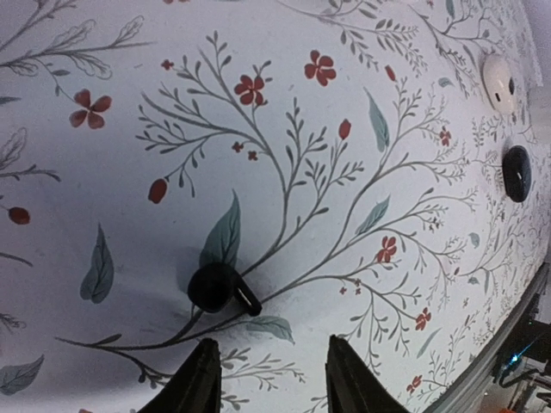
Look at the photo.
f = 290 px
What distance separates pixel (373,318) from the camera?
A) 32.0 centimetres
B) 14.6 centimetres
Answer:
B
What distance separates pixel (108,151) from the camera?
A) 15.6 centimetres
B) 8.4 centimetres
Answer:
B
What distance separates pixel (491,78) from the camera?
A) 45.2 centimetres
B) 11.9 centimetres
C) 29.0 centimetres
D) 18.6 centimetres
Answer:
D
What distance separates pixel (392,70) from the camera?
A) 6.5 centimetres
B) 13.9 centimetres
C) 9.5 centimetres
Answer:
B
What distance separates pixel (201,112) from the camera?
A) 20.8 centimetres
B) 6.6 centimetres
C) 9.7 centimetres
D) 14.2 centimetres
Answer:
C
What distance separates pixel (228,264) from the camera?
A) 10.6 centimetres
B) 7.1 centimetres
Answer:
A
